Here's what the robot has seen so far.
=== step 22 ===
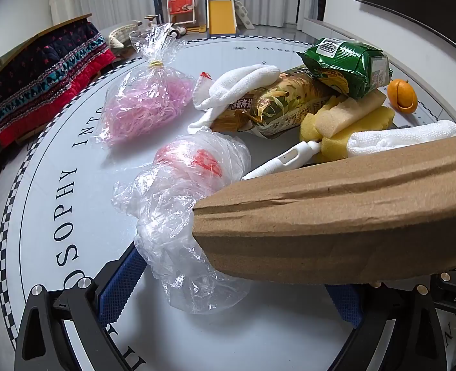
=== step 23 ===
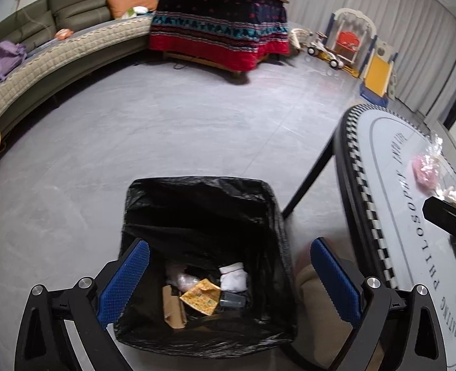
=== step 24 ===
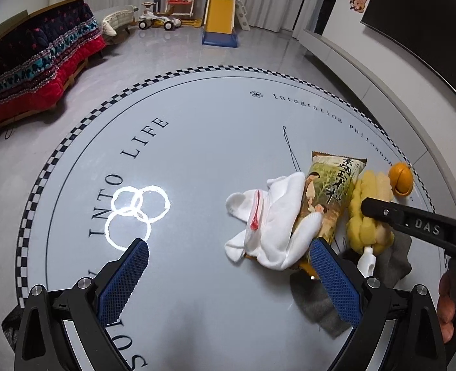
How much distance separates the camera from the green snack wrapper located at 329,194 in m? 0.177
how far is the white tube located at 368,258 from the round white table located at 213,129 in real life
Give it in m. 0.242
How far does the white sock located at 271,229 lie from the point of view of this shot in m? 0.148
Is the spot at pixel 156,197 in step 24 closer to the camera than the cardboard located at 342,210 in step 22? no
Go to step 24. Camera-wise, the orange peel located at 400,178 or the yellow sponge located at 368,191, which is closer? yellow sponge
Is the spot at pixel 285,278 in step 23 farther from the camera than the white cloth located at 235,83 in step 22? yes
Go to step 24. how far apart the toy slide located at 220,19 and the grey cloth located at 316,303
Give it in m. 2.613
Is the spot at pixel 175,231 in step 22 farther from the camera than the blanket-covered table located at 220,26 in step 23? no
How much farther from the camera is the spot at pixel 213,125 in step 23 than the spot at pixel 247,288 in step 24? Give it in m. 0.730
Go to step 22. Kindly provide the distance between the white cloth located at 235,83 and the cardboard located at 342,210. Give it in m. 0.121
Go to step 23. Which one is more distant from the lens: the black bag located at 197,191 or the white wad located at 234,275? white wad
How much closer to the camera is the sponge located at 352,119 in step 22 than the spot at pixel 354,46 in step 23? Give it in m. 1.854
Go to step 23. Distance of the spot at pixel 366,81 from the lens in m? 1.834
